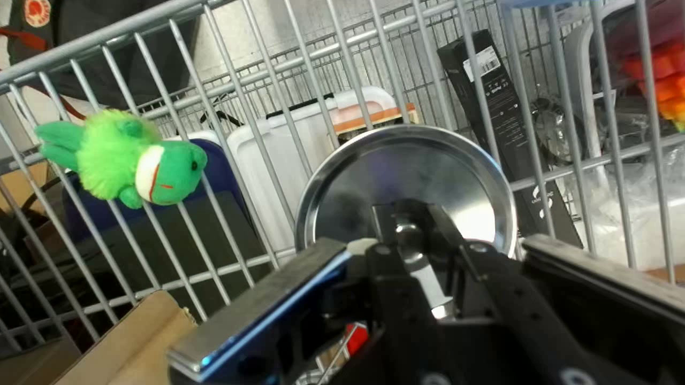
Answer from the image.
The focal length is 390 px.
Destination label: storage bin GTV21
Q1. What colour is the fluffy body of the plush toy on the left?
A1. The plush toy's fluffy body is bright lime green.

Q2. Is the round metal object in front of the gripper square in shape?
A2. No, the metal object in front of the gripper is round.

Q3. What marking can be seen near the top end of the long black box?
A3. There is a white label with a barcode-like print on it.

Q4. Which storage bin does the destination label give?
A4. Storage bin GTV21

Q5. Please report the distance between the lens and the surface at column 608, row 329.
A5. 10 cm

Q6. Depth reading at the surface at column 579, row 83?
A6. 66 cm

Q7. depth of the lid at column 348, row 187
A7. 19 cm

